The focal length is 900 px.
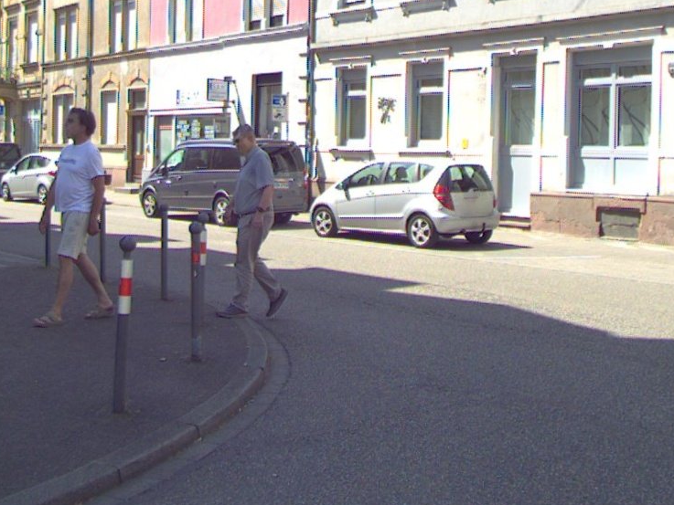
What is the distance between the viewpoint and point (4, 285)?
30.7ft

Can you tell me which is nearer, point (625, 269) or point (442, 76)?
point (625, 269)

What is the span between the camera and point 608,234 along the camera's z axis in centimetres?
1795

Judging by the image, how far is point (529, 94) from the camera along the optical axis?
64.7 feet

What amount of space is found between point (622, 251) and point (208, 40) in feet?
56.5

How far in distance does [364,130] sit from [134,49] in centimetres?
1237

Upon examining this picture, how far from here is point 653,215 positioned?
17876 mm

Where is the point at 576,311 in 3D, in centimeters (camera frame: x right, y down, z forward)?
(227, 52, 901)

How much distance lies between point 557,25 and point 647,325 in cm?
1203

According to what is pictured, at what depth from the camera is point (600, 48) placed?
18.6 m

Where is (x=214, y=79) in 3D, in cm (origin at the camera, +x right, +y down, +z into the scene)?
(-377, -509, 2710)

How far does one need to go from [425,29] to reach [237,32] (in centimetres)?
761

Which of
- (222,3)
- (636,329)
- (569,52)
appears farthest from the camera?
(222,3)

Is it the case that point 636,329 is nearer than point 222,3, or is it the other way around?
point 636,329

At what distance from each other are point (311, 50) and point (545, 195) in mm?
8477

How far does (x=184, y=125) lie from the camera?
3011 centimetres

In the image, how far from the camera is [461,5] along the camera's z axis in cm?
2089

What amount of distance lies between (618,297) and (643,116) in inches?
353

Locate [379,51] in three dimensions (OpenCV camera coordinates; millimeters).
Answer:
(1068, -4951, 22929)

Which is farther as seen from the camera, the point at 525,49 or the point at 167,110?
the point at 167,110

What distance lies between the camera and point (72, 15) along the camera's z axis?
35273mm

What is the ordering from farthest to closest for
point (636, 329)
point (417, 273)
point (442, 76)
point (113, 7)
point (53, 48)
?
point (53, 48)
point (113, 7)
point (442, 76)
point (417, 273)
point (636, 329)

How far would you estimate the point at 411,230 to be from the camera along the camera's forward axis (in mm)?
16419
